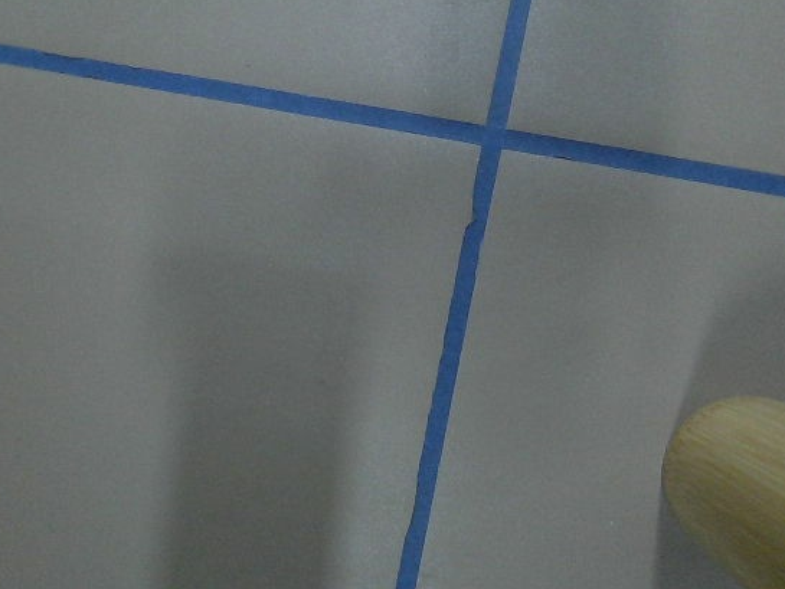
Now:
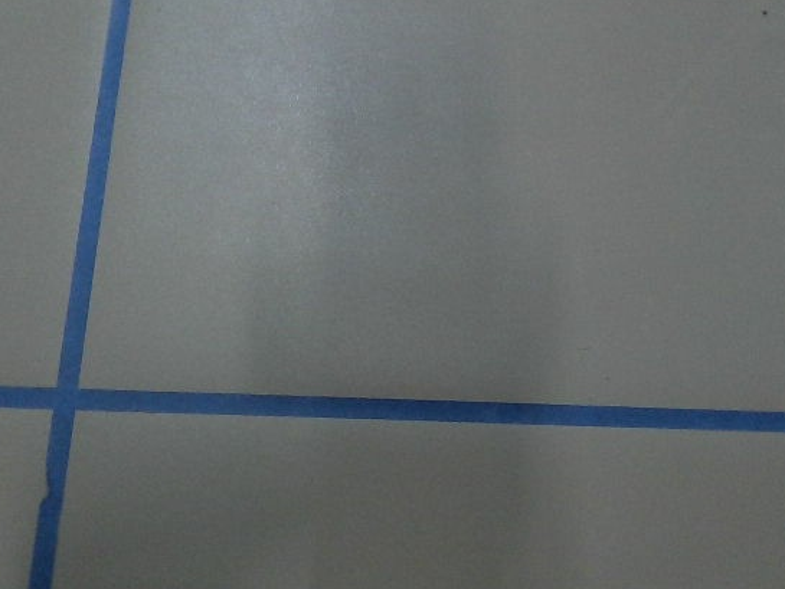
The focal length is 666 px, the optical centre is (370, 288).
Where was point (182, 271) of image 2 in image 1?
[616, 24]
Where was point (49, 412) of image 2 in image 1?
[478, 147]
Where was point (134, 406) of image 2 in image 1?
[558, 152]
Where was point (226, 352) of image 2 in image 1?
[651, 112]
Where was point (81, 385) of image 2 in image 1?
[507, 127]
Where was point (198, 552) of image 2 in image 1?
[604, 291]
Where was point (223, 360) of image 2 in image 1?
[648, 120]
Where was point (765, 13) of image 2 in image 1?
out of view
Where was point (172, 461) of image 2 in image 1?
[588, 208]
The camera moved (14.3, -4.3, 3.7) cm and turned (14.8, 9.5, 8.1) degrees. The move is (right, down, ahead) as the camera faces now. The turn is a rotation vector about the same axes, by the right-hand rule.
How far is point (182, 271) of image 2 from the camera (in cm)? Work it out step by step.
In image 1: (616, 24)
Lens distortion: small
With the camera's turn undone = (616, 24) rotated by (-14.8, -9.5, -8.1) degrees = (461, 194)
Shift in x = 461 - 182 = 279 px
Pixels from centre = 461 - 370 = 91 px
Depth = (focal length * move right - pixels from centre * move ahead) / shift = (666 * 14.3 - 91 * 3.7) / 279 = (9523.8 - 336.7) / 279 = 9187.1 / 279 = 32.9 cm
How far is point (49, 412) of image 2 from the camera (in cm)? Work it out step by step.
In image 1: (478, 147)
Lens distortion: small
With the camera's turn undone = (478, 147) rotated by (-14.8, -9.5, -8.1) degrees = (357, 316)
Shift in x = 357 - 49 = 308 px
Pixels from centre = 357 - 370 = -13 px
Depth = (focal length * move right - pixels from centre * move ahead) / shift = (666 * 14.3 - (-13) * 3.7) / 308 = (9523.8 - (-48.1)) / 308 = 9571.9 / 308 = 31.1 cm
